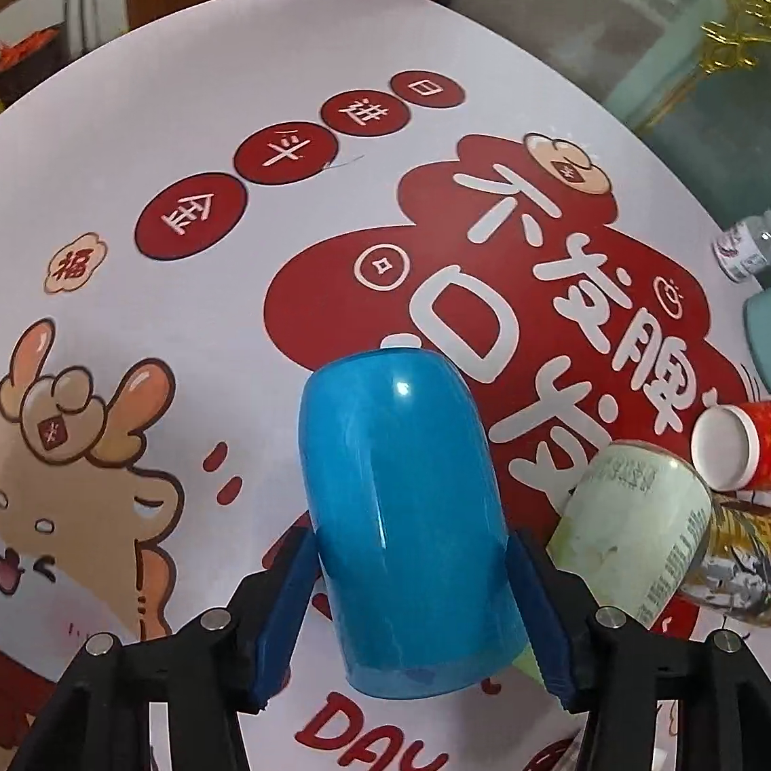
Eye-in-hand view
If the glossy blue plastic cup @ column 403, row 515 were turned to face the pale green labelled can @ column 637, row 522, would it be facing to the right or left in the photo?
right

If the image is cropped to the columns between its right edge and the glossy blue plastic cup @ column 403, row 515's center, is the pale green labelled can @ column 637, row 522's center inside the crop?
yes

